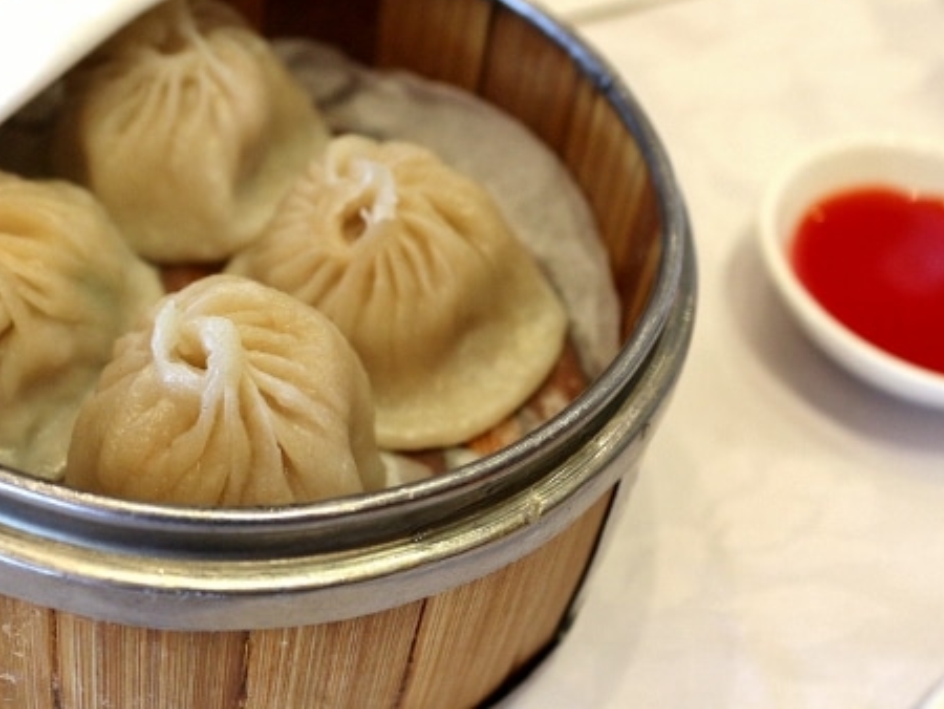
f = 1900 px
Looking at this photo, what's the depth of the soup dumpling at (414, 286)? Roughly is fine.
Maybe 0.31 m.

